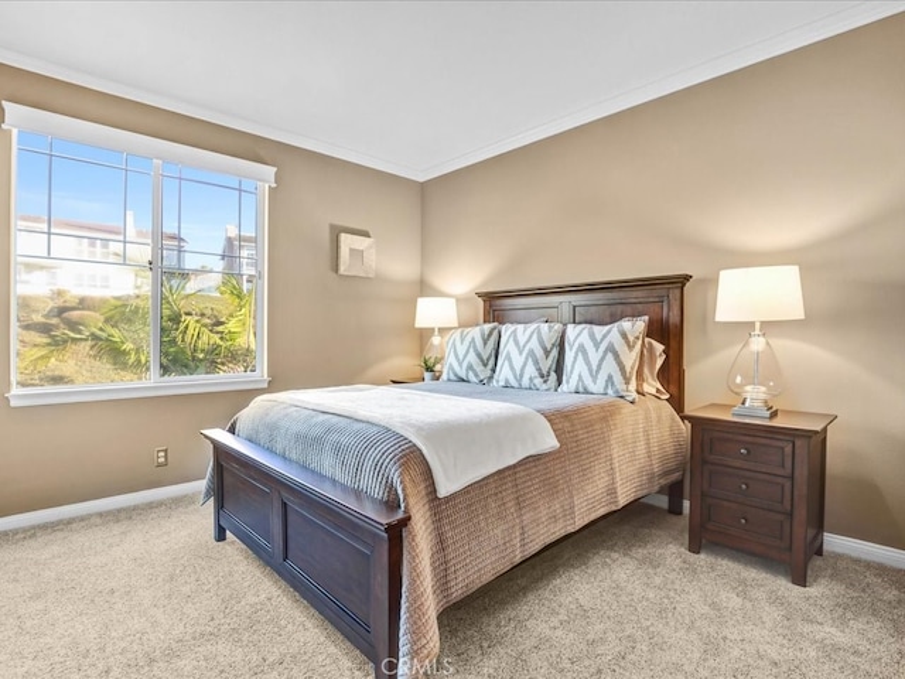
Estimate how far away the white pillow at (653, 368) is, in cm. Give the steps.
Edge pixels: (653, 339), (653, 396)
Actual span ≈ 36.1 cm
Span in pixels = 396 - 339 = 57 px
Focal length ≈ 480 px
Distance = focal length × actual span / span in pixels = 480 × 36.1 / 57 = 304.0 cm
